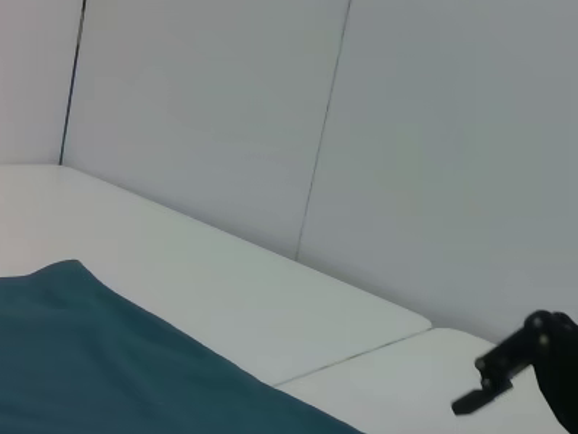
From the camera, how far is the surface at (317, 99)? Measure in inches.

Measured from the camera, the surface at (317, 99) is 38.9 in away.

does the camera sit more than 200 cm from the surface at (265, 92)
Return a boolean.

false

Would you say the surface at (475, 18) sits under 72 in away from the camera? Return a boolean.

true

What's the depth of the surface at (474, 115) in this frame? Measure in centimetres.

The distance from the camera to the surface at (474, 115) is 88.5 cm.

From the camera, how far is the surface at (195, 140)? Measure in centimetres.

The estimated depth of the surface at (195, 140) from the camera is 108.8 cm.

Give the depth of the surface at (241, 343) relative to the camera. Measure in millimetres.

The depth of the surface at (241, 343) is 726 mm.

